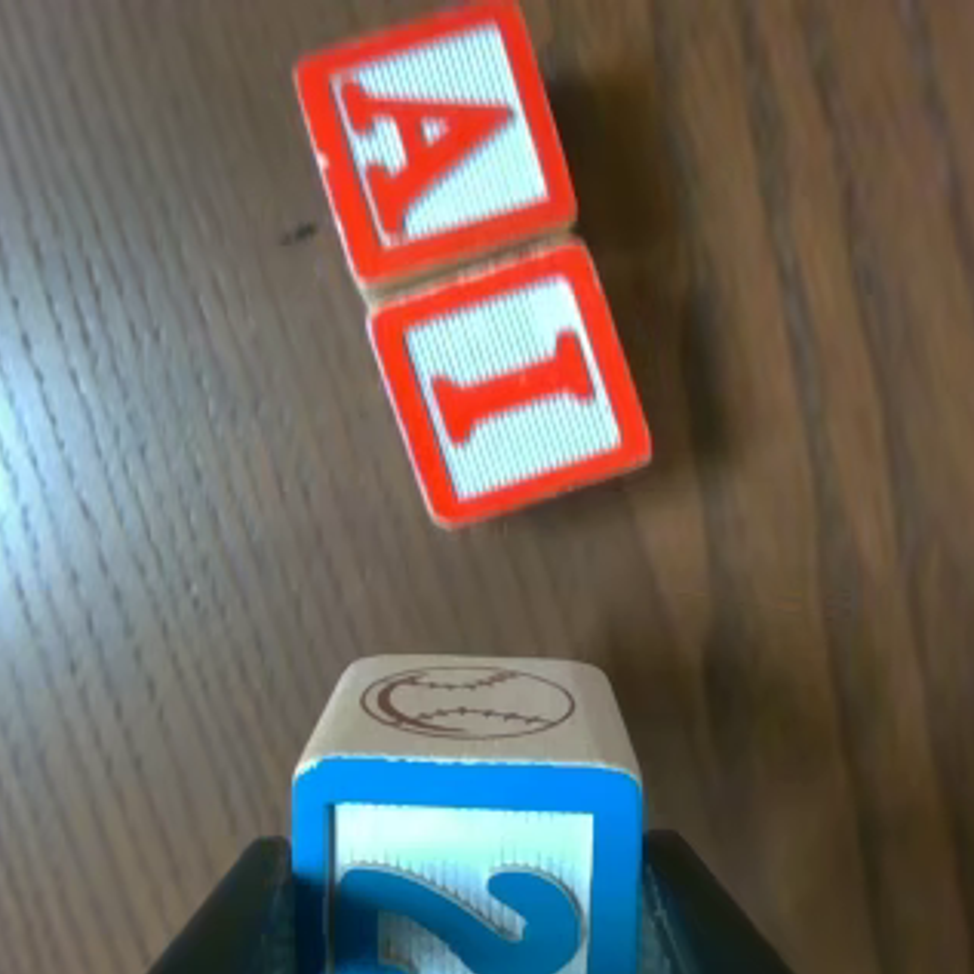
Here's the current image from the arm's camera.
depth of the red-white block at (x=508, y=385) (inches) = 4.8
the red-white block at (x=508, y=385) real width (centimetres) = 2.8
